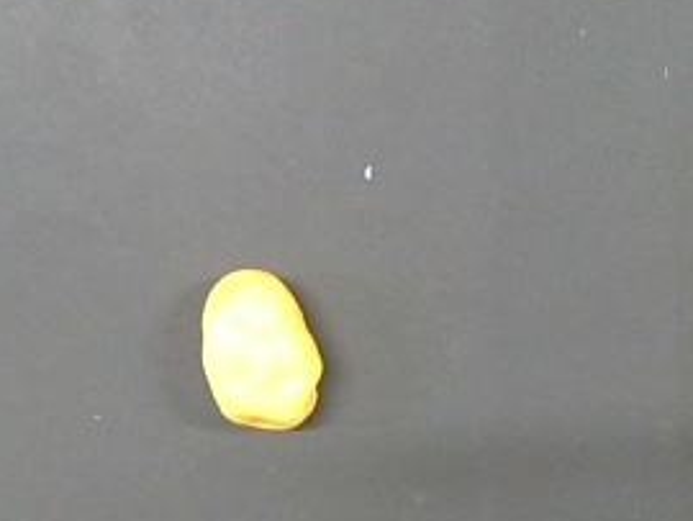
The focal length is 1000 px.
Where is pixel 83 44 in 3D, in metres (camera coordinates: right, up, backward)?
(-0.151, 0.122, -0.584)

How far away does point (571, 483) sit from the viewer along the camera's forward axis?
0.612 metres

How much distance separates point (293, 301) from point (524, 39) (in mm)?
199

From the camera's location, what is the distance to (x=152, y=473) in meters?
0.606

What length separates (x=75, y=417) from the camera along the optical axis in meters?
0.602

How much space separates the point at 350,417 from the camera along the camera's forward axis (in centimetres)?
60.6

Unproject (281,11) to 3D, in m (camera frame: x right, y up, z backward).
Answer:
(-0.038, 0.139, -0.586)

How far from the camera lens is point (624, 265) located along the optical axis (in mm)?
601

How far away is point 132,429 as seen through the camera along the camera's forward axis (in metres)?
0.603

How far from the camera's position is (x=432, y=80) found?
1.937 feet

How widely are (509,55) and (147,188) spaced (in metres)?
0.223

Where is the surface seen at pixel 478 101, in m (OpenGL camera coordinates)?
(0.075, 0.090, -0.592)

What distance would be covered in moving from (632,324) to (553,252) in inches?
2.59

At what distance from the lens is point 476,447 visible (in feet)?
1.999

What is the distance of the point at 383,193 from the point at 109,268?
0.169 meters

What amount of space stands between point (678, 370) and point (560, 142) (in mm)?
156

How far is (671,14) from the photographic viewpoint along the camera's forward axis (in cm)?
59.0

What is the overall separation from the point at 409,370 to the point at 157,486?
17.2cm
